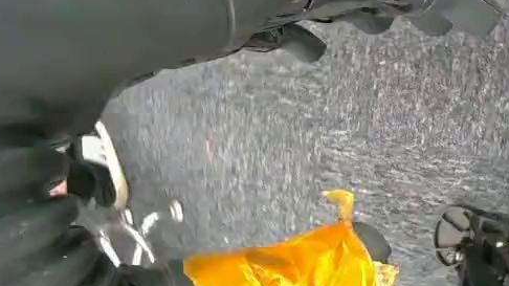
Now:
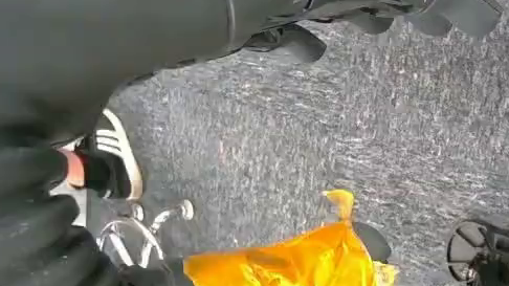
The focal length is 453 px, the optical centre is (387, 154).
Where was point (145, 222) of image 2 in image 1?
[133, 224]
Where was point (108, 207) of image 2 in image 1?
[94, 212]
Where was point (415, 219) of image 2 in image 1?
[402, 207]
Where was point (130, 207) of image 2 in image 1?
[117, 211]
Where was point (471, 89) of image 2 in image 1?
[451, 76]
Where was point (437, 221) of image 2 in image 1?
[423, 208]
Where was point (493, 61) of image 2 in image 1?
[471, 48]
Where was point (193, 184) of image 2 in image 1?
[181, 185]
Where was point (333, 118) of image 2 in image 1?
[317, 112]
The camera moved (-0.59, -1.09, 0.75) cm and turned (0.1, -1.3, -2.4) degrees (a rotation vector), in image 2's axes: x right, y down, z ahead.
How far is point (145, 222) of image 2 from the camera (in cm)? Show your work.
Match in image 1: (133, 224)
Lens distortion: small
With the camera's turn undone = (133, 224) rotated by (-0.1, 1.3, 2.4) degrees = (144, 214)
Disparity in y = 214 - 222 = -8 px, too small to triangulate
Depth by eye: about 83.4 cm
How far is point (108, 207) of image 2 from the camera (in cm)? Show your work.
Match in image 1: (94, 212)
Lens distortion: small
With the camera's turn undone = (94, 212) rotated by (-0.1, 1.3, 2.4) degrees = (106, 200)
Disparity in y = 200 - 207 = -7 px, too small to triangulate
Depth by eye: about 87.5 cm
